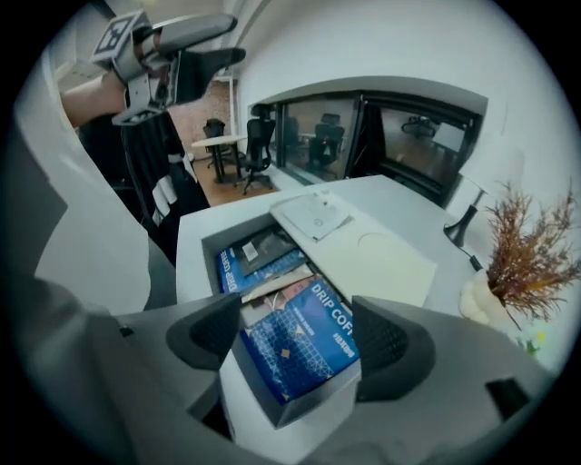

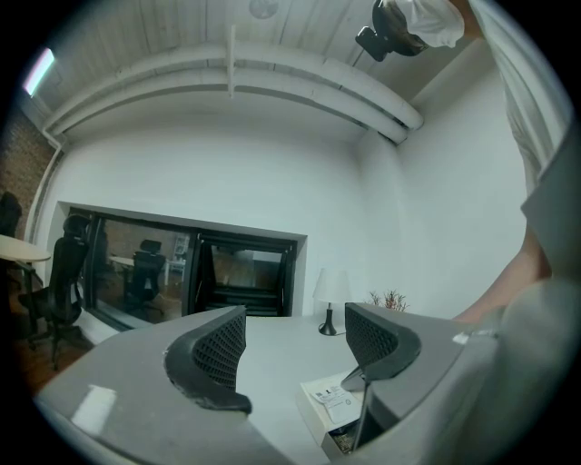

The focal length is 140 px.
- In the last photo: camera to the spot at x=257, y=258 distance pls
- 141.2 centimetres
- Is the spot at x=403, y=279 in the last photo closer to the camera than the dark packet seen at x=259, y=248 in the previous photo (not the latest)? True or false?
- false
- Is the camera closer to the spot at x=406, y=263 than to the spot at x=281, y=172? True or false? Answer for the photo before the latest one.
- true
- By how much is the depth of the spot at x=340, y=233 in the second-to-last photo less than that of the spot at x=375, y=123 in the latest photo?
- 71.0 centimetres
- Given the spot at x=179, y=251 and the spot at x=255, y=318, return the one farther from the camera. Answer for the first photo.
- the spot at x=179, y=251
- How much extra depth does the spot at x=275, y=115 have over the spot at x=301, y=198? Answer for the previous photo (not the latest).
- 167.6 centimetres
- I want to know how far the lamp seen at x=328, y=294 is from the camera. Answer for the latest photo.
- 62.9 centimetres
